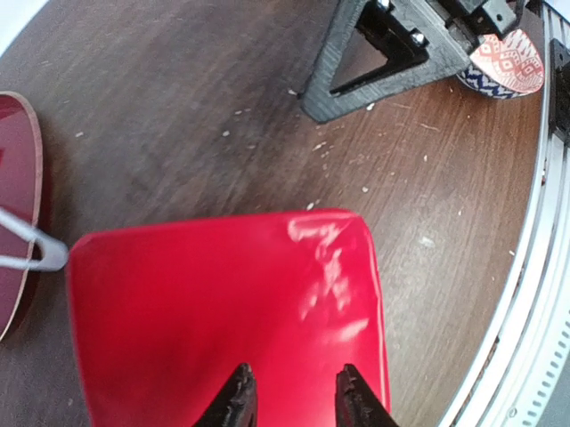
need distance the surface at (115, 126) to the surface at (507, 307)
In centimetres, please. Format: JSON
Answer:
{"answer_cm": 38.9}
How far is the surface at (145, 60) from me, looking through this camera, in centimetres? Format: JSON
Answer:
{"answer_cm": 24.4}
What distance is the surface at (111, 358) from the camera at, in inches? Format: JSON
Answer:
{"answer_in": 5.5}
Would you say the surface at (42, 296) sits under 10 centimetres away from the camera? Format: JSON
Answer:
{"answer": false}
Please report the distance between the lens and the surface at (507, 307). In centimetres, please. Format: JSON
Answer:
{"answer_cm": 21.4}
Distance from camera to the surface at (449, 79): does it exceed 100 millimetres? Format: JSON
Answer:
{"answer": true}
